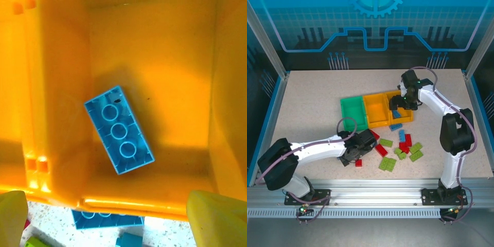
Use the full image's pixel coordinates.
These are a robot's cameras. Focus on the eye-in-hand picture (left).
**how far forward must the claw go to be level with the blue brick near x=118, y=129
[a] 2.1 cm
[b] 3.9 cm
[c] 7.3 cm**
c

